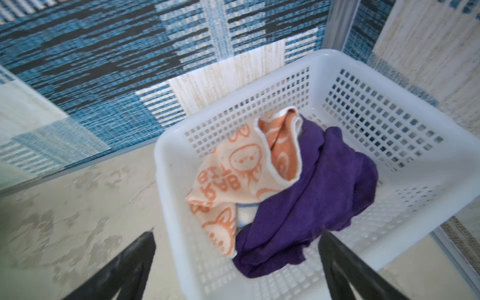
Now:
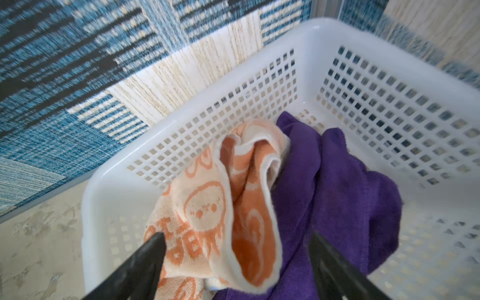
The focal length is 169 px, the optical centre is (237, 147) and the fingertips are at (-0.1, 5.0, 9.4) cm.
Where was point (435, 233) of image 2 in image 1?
[398, 198]
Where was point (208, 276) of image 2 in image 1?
[244, 201]
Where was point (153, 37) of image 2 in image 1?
[210, 48]
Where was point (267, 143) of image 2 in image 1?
[294, 111]
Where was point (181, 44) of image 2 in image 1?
[227, 55]
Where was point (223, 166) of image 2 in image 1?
[260, 131]
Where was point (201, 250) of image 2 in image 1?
[240, 185]
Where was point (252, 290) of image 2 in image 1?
[285, 183]
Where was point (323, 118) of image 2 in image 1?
[326, 121]
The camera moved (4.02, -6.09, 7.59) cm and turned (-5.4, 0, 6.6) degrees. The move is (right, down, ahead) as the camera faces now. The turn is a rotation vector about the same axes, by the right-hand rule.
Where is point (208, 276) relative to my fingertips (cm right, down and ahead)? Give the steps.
Same point in image 1: (244, 201)
Lens distortion: small
With the camera's turn undone = (244, 201) rotated by (5.4, 0, -6.6) degrees = (249, 183)
Shift in y = 183 - 276 = -93 px
Pixels from centre = 183 - 147 = 36 px
Depth = (focal length * move down - pixels from centre * move ahead) / shift = (169 * (-6.09) - 36 * 7.59) / (-93) = (-1029.21 - 273.24) / (-93) = -1302.45 / (-93) = 14.0 cm
Right of the camera ~ -2.4 cm
Down from the camera ~ 10.0 cm
From the fingertips = (right, down, depth) - fingertips = (-2.4, 10.0, 14.0) - (-0.1, 5.0, 9.4) = (-2.3, 5.0, 4.6) cm
Is that point where the fingertips would close? no
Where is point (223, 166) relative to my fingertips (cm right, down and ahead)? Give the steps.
Same point in image 1: (260, 131)
Lens distortion: small
With the camera's turn undone = (260, 131) rotated by (5.4, 0, -6.6) degrees = (257, 112)
Shift in y = 112 - 166 = -54 px
Pixels from centre = 112 - 147 = -35 px
Depth = (focal length * move down - pixels from centre * move ahead) / shift = (169 * (-6.09) - (-35) * 7.59) / (-54) = (-1029.21 - (-265.65)) / (-54) = -763.56 / (-54) = 14.1 cm
Right of the camera = (x - centre x) * depth / focal length = (223 - 237) * 14.1 / 169 = -1.2 cm
Down from the camera = (y - centre y) * depth / focal length = (166 - 147) * 14.1 / 169 = 1.6 cm
From the fingertips = (right, down, depth) - fingertips = (-1.2, 1.6, 14.1) - (-0.1, 5.0, 9.4) = (-1.1, -3.4, 4.7) cm
Is that point where the fingertips would close? no
